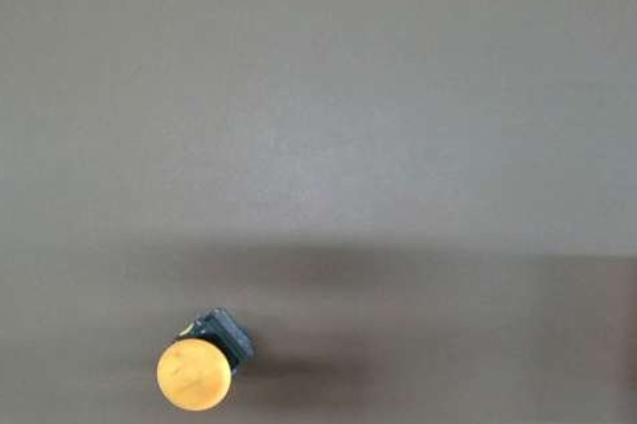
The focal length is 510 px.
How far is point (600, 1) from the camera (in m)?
0.298
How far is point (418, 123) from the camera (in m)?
0.314
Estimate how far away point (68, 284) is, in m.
0.342
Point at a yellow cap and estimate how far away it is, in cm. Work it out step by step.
Pixel: (193, 371)
Opposite edges: (157, 374), (230, 374)
Size in the image = 230 − 157 = 73 px
True size ≈ 3.8 cm
Depth = focal length × true size / size in the image = 510 × 3.8 / 73 = 26.5 cm
